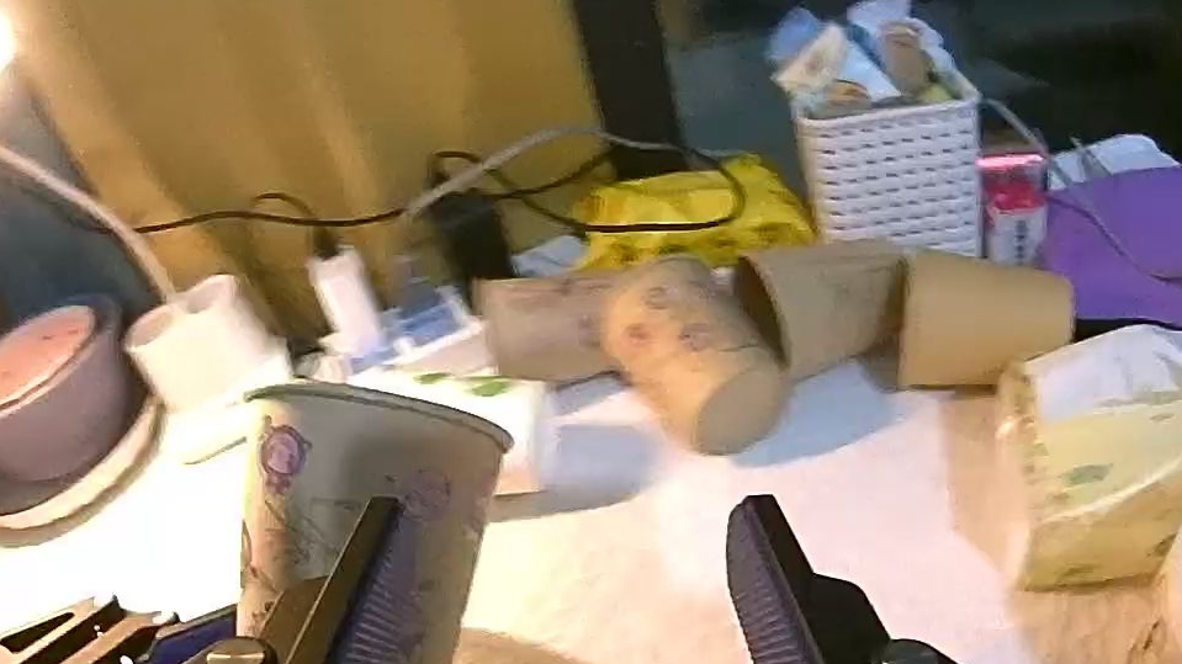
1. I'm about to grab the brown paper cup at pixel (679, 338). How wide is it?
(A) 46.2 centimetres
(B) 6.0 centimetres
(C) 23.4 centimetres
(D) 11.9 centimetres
B
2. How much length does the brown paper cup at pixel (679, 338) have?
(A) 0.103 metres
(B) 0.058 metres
A
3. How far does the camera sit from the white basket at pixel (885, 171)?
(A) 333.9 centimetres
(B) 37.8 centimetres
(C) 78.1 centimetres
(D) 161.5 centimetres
B
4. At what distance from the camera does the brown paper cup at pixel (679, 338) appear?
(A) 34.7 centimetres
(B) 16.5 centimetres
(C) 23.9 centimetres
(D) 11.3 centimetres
A
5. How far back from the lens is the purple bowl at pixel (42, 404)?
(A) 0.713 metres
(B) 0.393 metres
B
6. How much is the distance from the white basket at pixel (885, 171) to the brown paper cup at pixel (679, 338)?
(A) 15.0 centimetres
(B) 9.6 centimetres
A
